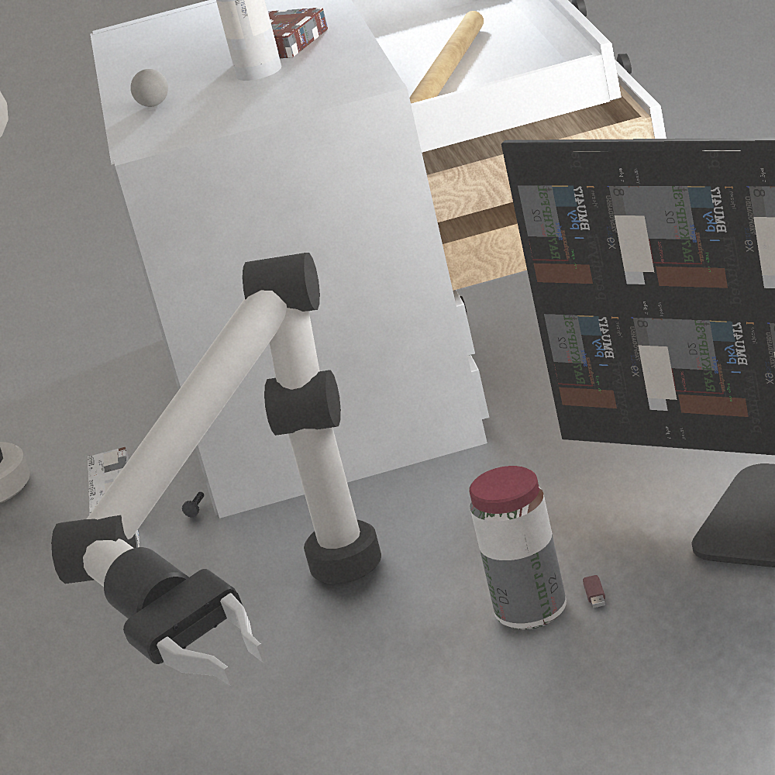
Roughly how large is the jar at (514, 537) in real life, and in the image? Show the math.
Actual size ≈ 15.6 cm
Opposite edges: (499, 468), (535, 628)
Size in pixels = sqrt((535 - 499)^2 + (628 - 468)^2) = 164 px
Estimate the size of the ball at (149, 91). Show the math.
Actual size ≈ 4.0 cm
Opposite edges: (149, 69), (149, 106)
Size in pixels = 106 - 69 = 37 px
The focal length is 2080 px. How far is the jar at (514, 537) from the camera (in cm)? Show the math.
Distance from the camera = focal length * actual size / size in pixels = 2080 * 15.6 / 164 = 197.9 cm
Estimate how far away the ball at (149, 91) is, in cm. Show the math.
Distance from the camera = focal length * actual size / size in pixels = 2080 * 4.0 / 37 = 224.9 cm
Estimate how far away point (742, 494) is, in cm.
209.0
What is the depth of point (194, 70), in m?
2.350
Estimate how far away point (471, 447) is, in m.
2.319
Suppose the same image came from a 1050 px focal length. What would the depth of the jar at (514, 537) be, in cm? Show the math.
Distance from the camera = focal length * actual size / size in pixels = 1050 * 15.6 / 164 = 99.9 cm
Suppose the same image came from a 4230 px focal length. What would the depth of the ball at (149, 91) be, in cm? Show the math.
Distance from the camera = focal length * actual size / size in pixels = 4230 * 4.0 / 37 = 457.3 cm
